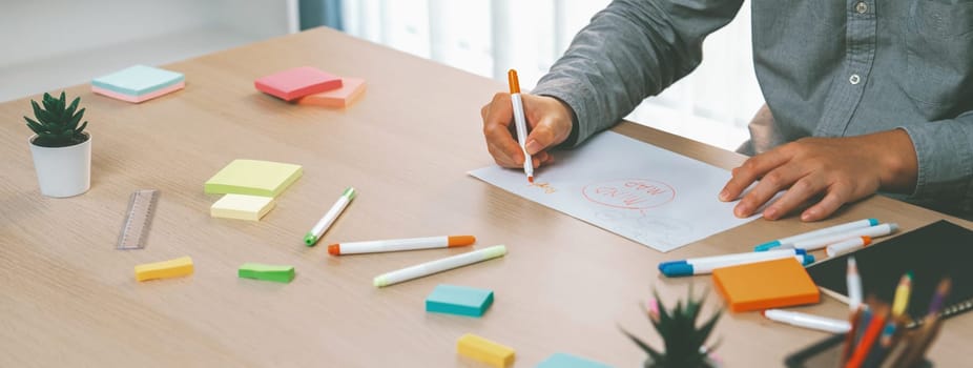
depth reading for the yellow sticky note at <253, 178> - 4.9 ft
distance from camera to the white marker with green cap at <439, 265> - 4.3 ft
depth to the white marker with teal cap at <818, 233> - 4.5 ft
